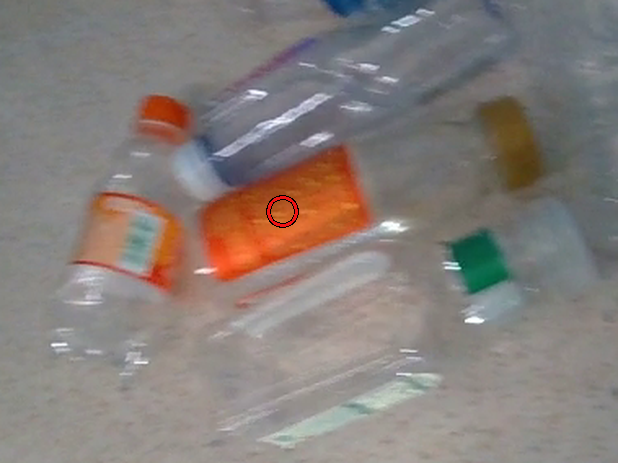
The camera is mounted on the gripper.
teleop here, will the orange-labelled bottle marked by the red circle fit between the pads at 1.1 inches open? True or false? false
